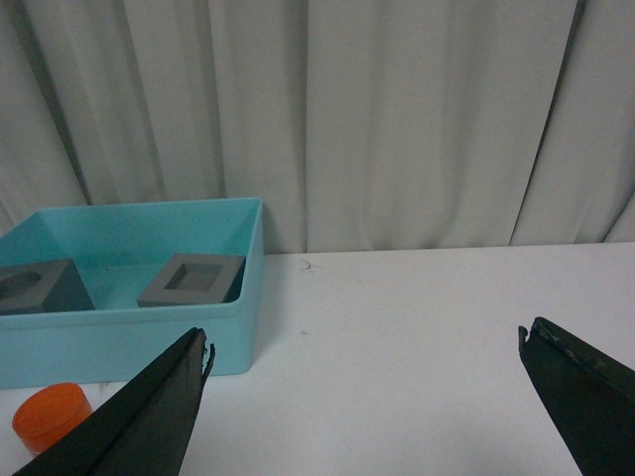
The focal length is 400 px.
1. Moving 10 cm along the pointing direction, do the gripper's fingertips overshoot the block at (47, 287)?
no
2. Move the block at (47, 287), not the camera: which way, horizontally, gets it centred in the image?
right
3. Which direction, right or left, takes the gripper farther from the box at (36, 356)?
right
